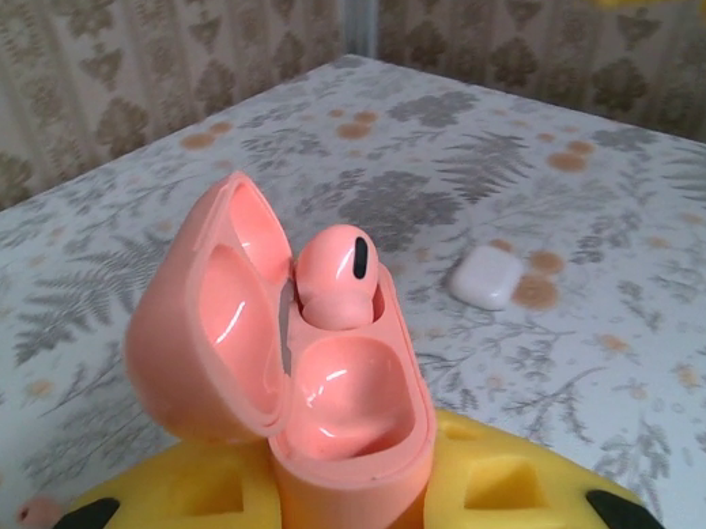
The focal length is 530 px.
If a line-scan sensor read this frame column by column starting from the right edge, which would it capture first, the lid or the coral-pink earbud near (339, 264)? Answer: The coral-pink earbud.
Using a camera frame where z increases straight out from the lens, is the z value of the coral-pink earbud near (339, 264) larger than that of the lid? Answer: Yes.
Is the lid farther from the left or right edge of the photo? Answer: Right.
A laser rangefinder at the camera fires one pulse that strikes both the coral-pink earbud near (339, 264) and the lid. Does the reflection off the coral-pink earbud near (339, 264) come back earlier? Answer: No.
